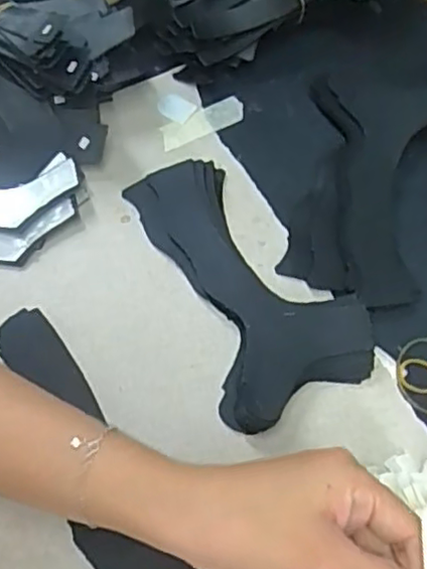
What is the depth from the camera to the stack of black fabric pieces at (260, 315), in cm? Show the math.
Edge pixels: (160, 169), (273, 425)
Real span parallel to the image plane ≈ 18.8 cm
Apparent span = √((273 - 160)² + (425 - 169)²) = 280 px
Focal length ≈ 630 px
Distance from the camera = focal length · real span / apparent span = 630 · 18.8 / 280 = 42.3 cm
